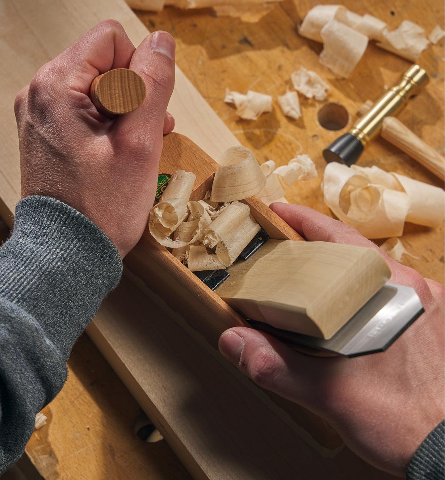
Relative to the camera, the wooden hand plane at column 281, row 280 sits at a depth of 0.366 m.
